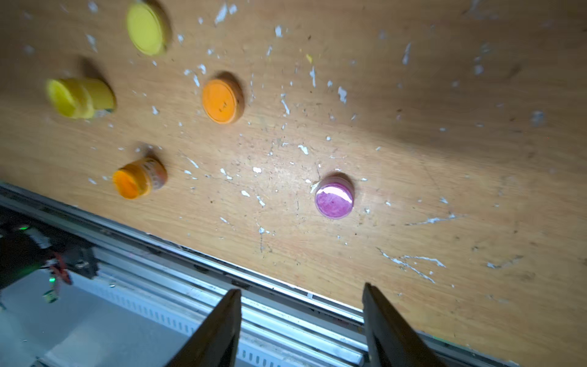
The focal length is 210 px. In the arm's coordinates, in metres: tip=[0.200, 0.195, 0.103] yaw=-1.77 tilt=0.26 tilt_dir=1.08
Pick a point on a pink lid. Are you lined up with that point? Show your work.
Pink lid: pixel (334, 197)
Spot straight below the gripper: (324, 204)
Offset right in the image ≈ 0.008 m
Offset up in the image ≈ 0.007 m
Image right, in the arm's axes = (cos(yaw), sin(yaw)) = (cos(-1.77), sin(-1.77)) = (-0.198, -0.980)
Image up, in the arm's axes = (-sin(yaw), cos(yaw)) = (0.980, -0.198)
Move = offset right × image right + offset up × image up = 0.008 × (-0.198, -0.980) + 0.007 × (0.980, -0.198) = (0.005, -0.009) m
Goal = tip + move = (0.200, 0.195) + (0.005, -0.009) = (0.205, 0.186) m
Distance to move = √(0.005² + (-0.009)²) = 0.010 m
Lined up (within 0.02 m)? 0.010 < 0.02, so yes
